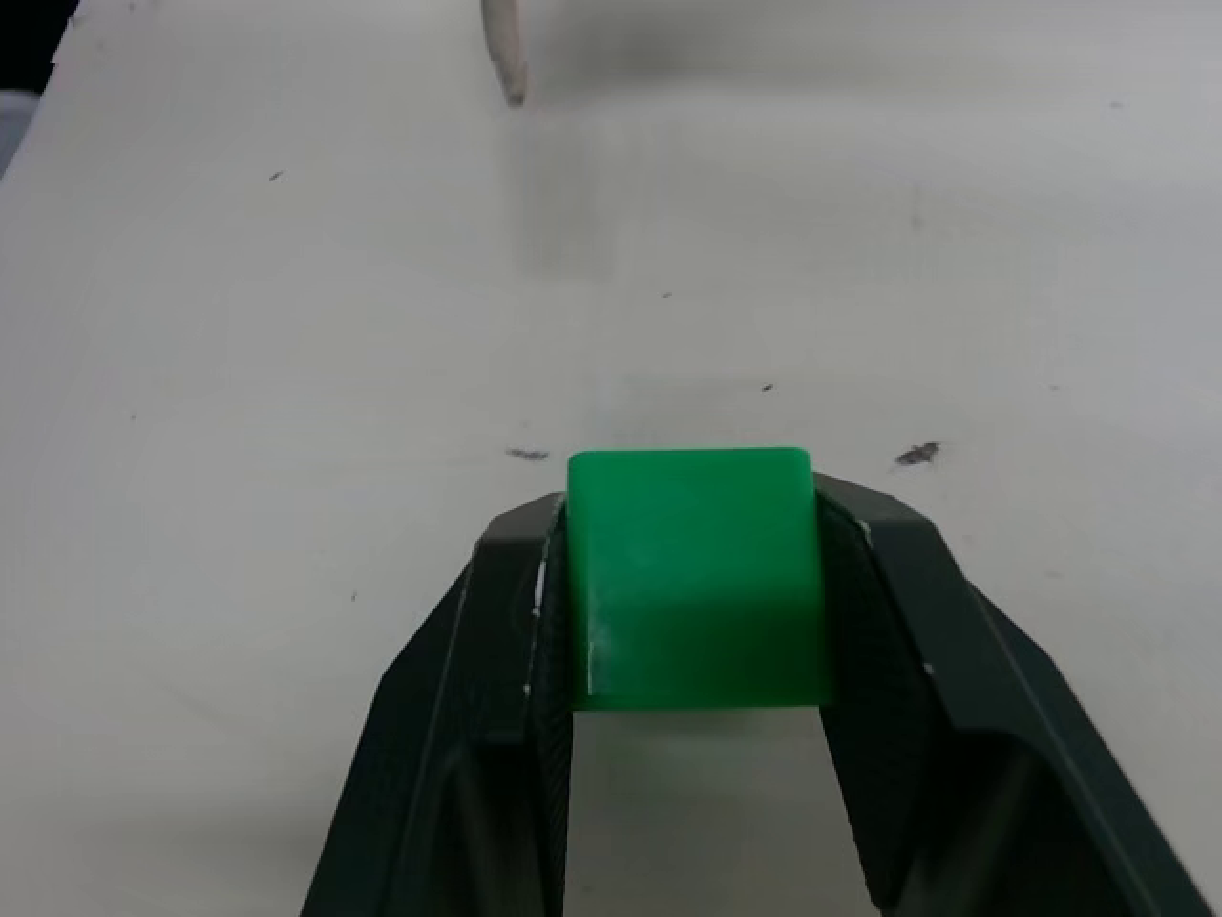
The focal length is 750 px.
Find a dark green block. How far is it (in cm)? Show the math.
Pixel: (694, 543)
Edge pixels: (693, 451), (703, 706)
Apparent size = √((703 - 693)² + (706 - 451)²) = 255 px
Real size ≈ 2.7 cm
Depth = focal length · real size / apparent size = 750 · 2.7 / 255 = 7.9 cm
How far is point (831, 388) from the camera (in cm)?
11.9
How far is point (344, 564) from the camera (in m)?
0.108
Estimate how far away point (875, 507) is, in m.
0.080
